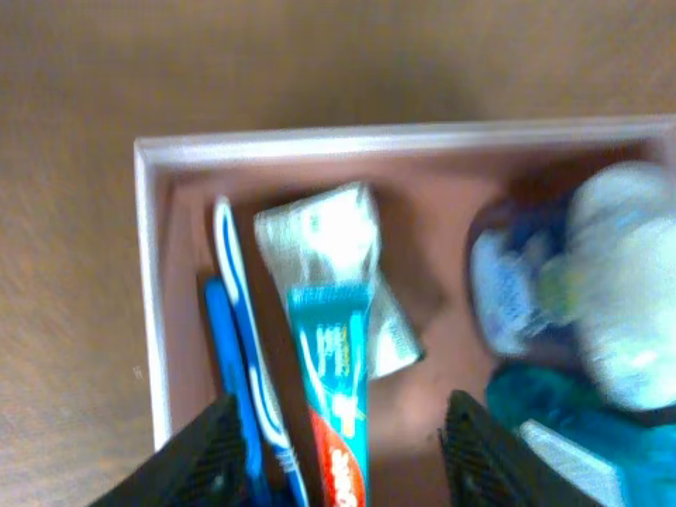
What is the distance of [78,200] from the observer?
0.223 meters

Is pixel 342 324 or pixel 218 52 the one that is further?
pixel 218 52

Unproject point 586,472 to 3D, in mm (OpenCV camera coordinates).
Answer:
(90, 79, 162)

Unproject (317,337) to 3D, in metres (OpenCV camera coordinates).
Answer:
(-0.008, 0.034, 0.186)

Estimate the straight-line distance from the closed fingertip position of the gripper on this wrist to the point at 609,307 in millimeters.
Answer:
99

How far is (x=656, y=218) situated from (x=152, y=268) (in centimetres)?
15.9

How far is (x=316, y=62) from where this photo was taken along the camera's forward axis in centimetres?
24.5

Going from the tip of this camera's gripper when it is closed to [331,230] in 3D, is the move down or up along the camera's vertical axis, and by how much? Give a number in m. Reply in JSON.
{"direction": "up", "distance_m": 0.044}

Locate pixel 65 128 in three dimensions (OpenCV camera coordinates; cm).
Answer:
(-13.3, -6.1, 22.4)

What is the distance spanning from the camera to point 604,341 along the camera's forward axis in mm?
146

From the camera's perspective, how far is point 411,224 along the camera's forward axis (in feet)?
0.802

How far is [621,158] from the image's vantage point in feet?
0.576

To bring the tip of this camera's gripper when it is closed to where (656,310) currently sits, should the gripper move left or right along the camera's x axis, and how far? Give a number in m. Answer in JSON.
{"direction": "right", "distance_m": 0.091}

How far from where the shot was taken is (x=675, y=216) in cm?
14.2

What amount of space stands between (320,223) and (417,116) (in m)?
0.092

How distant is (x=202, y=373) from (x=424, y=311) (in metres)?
0.115

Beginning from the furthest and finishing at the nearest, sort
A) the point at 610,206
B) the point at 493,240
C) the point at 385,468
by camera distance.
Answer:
1. the point at 385,468
2. the point at 493,240
3. the point at 610,206

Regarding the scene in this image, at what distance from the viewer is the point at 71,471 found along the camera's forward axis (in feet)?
0.697

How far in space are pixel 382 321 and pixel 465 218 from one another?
83mm

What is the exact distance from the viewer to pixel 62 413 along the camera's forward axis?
0.702ft

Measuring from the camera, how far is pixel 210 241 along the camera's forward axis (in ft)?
0.746

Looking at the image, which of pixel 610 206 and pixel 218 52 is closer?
pixel 610 206

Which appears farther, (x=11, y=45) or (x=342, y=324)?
(x=11, y=45)

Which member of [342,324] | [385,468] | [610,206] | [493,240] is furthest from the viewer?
[385,468]

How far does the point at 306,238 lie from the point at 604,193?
4.63 inches

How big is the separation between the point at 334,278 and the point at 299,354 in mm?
37

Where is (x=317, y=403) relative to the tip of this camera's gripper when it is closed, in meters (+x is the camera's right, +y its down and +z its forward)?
(-0.010, 0.028, 0.095)
